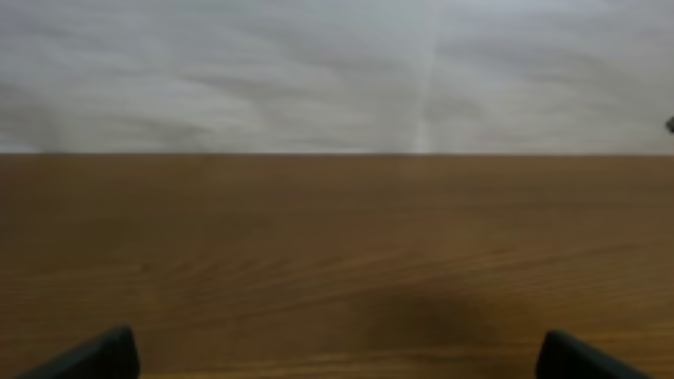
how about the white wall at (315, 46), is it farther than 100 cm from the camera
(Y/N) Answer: N
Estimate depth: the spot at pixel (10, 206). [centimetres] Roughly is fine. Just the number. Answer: 46
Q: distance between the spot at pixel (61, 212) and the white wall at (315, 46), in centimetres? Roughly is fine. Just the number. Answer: 38
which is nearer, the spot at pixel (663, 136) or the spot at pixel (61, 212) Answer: spot at pixel (61, 212)
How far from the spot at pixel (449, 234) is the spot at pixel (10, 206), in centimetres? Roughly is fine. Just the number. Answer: 50
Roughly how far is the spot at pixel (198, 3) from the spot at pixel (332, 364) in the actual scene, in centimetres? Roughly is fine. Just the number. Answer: 47
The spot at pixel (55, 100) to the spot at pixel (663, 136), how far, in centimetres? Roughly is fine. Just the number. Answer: 100
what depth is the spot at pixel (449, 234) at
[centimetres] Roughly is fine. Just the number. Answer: 48
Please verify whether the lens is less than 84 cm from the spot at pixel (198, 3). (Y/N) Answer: Y
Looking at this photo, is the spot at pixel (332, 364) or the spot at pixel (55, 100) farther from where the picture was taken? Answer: spot at pixel (55, 100)
